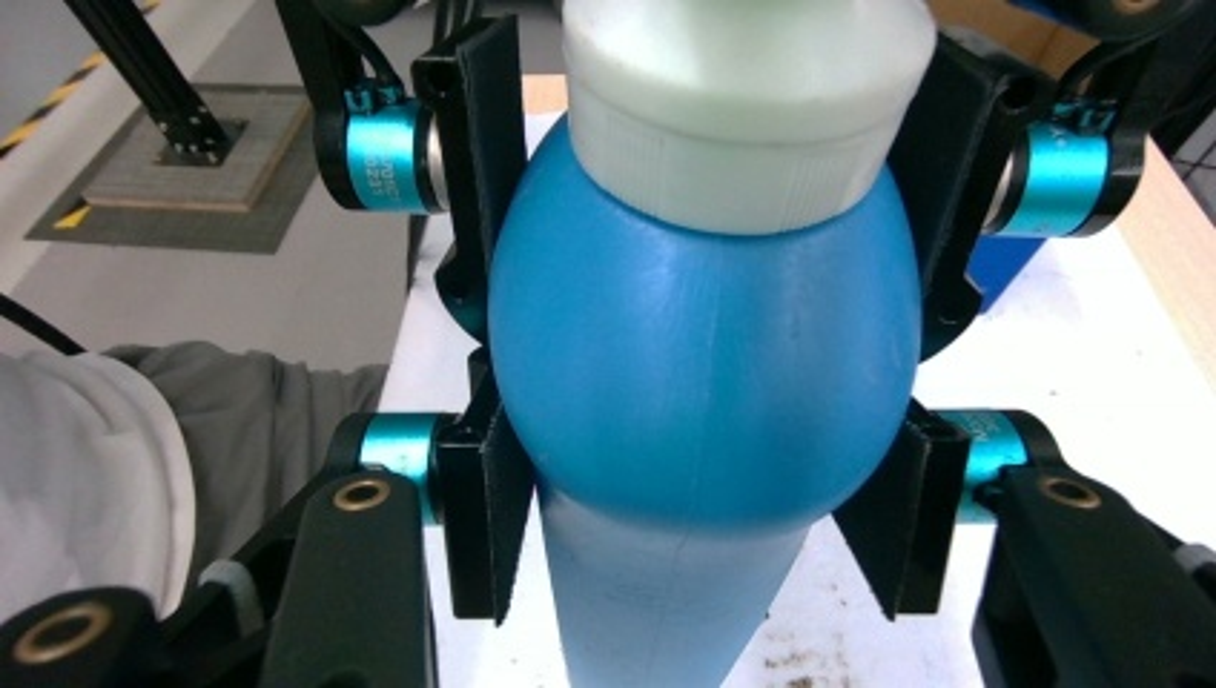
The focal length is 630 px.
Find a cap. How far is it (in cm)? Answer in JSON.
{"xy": [747, 118], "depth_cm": 4.3}
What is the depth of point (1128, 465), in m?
0.348
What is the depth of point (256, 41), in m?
1.903
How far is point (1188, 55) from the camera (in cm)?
7.6
